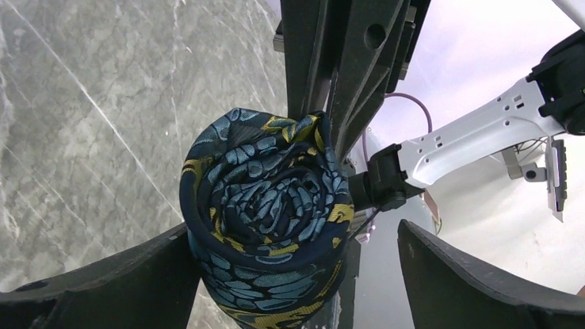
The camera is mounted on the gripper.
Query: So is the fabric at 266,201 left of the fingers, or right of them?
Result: left
